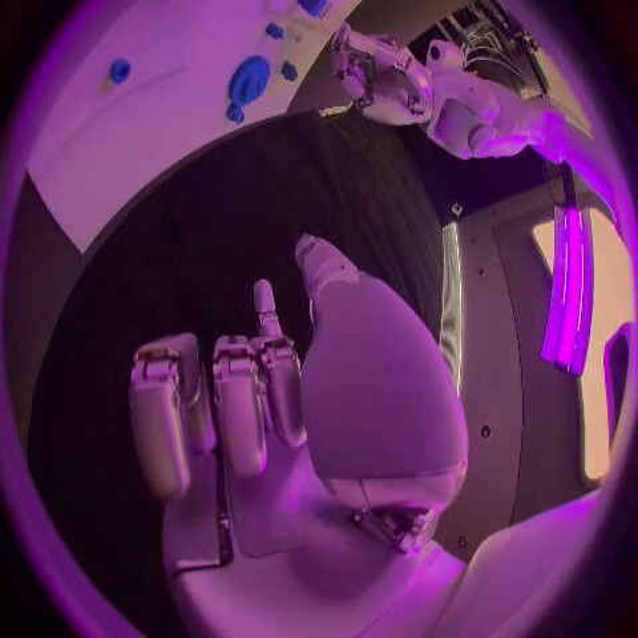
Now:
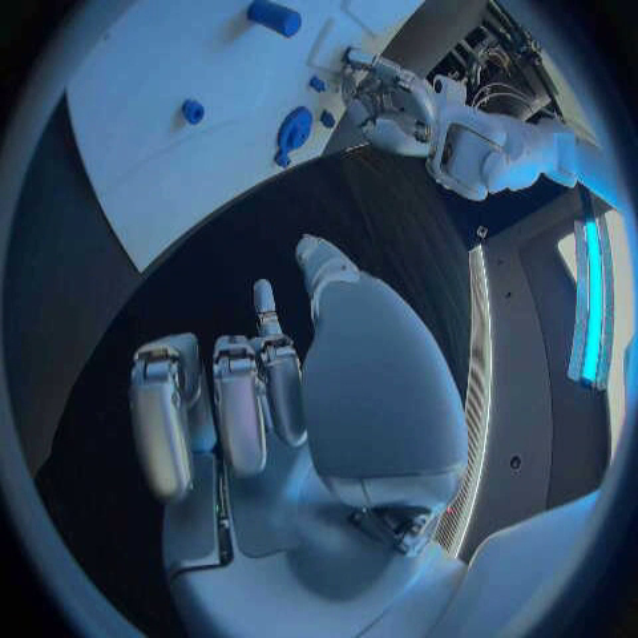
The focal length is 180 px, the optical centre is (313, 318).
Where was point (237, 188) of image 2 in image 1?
[185, 148]
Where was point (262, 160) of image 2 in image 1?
[213, 116]
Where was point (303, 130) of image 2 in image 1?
[259, 81]
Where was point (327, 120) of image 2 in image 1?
[289, 72]
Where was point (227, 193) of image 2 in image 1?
[174, 155]
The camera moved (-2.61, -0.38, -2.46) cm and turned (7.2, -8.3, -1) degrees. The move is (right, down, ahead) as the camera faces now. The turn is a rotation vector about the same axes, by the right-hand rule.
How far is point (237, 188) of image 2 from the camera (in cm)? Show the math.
In image 1: (185, 148)
Lens distortion: too large to triangulate
Estimated depth ≈ 22.5 cm
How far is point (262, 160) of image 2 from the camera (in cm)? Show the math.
In image 1: (213, 116)
Lens distortion: too large to triangulate
Estimated depth ≈ 22.0 cm
